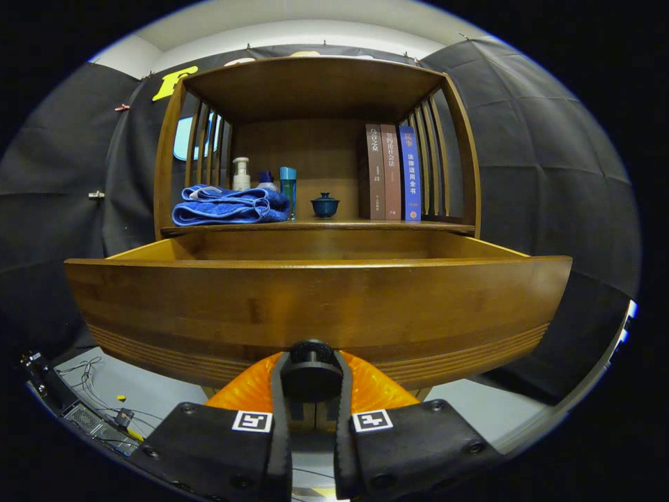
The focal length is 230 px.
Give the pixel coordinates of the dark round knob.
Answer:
(311,360)

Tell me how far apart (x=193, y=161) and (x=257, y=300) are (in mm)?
435

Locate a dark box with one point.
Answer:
[86,416]

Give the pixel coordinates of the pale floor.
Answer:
(155, 391)

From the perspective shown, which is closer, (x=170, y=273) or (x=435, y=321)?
(x=170, y=273)

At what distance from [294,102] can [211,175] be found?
0.314 meters

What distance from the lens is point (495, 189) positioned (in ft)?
2.423

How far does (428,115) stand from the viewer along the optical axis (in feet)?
1.414

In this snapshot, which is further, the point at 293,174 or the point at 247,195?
the point at 293,174

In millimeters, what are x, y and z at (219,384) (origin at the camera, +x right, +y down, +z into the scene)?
(-91, 125, 138)

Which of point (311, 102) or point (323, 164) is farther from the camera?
point (323, 164)

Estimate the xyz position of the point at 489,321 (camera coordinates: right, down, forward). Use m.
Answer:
(0.138, 0.068, 0.156)

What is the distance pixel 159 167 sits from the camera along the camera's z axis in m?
0.278

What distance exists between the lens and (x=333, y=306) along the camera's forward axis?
142 millimetres

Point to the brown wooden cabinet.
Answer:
[316, 84]

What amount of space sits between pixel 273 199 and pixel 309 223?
0.312 ft

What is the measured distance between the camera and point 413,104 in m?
0.465

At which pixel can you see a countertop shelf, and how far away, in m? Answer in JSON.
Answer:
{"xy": [343, 225], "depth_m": 0.320}

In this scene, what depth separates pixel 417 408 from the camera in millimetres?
63

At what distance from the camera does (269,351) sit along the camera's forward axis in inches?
5.54

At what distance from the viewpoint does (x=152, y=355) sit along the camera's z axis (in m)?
0.131

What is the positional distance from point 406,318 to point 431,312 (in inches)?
0.77
